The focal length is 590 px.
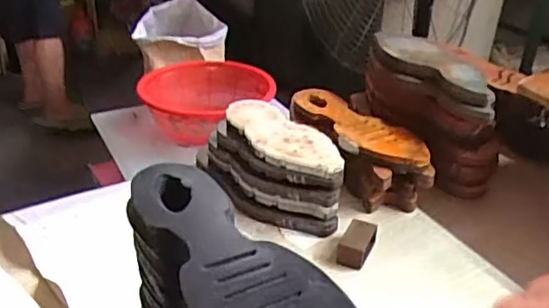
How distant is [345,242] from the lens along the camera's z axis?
2.636 ft

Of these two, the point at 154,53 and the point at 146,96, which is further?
the point at 154,53

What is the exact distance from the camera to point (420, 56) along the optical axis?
36.85 inches

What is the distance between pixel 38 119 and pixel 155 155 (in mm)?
1241

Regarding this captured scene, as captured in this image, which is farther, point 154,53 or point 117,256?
point 154,53

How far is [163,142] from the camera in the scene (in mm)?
1758

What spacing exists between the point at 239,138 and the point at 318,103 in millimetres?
183

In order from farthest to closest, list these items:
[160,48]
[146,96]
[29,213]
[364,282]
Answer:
[160,48]
[146,96]
[29,213]
[364,282]

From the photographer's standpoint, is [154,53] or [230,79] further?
[154,53]

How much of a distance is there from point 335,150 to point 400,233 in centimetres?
16.5

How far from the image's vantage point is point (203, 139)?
5.409 ft

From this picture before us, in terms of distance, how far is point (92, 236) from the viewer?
0.790 metres

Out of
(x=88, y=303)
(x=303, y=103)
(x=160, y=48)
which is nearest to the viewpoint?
(x=88, y=303)

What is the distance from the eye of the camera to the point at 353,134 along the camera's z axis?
0.932 m

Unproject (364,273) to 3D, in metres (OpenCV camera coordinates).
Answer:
(0.120, 0.160, 0.788)

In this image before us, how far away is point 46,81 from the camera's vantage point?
2.717 meters

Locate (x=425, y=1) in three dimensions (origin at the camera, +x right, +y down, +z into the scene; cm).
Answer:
(34.7, -35.1, 136.5)

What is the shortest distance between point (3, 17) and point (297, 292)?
2.622 meters

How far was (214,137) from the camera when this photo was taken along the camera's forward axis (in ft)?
3.201

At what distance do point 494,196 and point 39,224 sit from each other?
0.676 m

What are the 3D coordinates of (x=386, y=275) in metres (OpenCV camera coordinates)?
(0.151, 0.164, 0.787)

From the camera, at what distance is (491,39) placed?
8.320ft

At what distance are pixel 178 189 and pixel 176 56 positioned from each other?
165.8 centimetres
